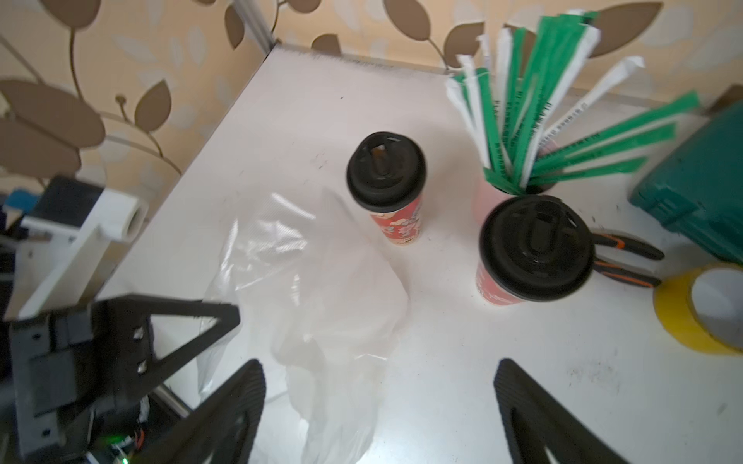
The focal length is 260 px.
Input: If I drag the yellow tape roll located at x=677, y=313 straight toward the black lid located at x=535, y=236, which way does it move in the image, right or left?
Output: left
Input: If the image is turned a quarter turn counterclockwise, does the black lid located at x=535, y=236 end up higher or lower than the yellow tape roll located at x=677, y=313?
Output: lower
